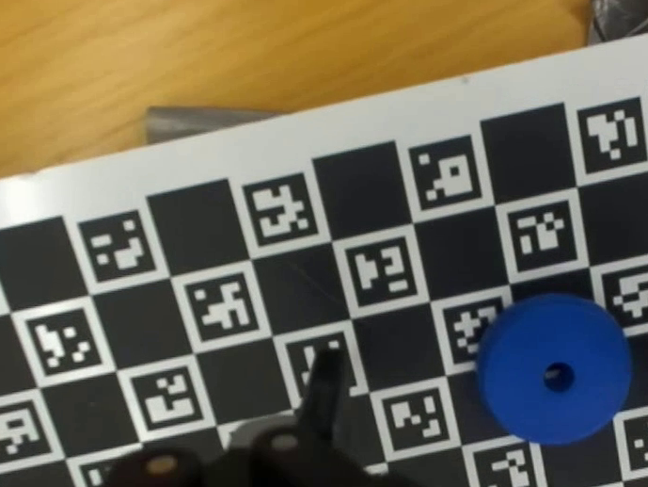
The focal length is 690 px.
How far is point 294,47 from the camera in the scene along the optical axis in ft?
0.583

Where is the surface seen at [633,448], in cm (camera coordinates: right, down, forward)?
(8.1, 5.4, 17.1)

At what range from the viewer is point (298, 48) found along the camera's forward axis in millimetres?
178

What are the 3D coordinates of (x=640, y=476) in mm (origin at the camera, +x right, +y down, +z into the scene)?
(84, 62, 172)

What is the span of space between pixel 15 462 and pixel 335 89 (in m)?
0.125

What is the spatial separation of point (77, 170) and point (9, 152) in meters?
0.032

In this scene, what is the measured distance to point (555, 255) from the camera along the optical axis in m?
0.162

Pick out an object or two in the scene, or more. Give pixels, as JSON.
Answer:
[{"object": "blue ring", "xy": [516, 341]}]

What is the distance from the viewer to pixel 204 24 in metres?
0.180

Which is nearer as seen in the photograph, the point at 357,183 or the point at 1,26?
the point at 357,183

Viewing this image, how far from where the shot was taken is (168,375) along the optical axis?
0.580 feet

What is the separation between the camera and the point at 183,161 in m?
0.166

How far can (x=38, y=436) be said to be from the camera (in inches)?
7.20

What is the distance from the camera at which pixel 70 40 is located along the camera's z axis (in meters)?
0.184

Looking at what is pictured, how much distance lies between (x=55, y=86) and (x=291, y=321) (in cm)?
8.5

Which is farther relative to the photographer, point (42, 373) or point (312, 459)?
point (42, 373)

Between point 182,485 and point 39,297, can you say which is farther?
point 39,297

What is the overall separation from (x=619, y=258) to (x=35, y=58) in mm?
154
